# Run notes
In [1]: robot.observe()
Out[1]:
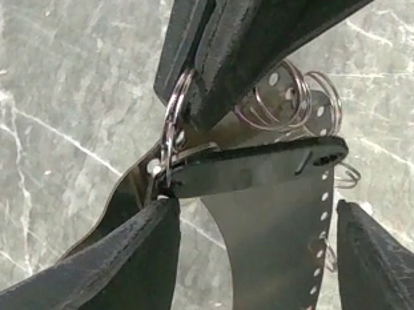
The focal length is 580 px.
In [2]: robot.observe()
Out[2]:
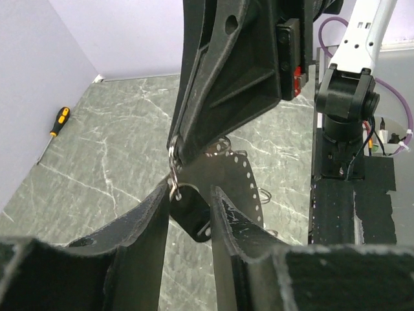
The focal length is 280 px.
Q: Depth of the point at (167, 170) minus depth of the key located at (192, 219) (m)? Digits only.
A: 0.427
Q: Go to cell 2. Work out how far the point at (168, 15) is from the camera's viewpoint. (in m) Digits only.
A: 0.731
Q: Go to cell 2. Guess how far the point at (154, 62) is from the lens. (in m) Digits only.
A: 0.872
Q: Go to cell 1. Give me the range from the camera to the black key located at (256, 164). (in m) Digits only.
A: 0.155
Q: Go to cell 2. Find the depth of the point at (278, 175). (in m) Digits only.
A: 0.524
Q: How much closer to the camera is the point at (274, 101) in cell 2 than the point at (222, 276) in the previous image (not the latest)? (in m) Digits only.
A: 0.234
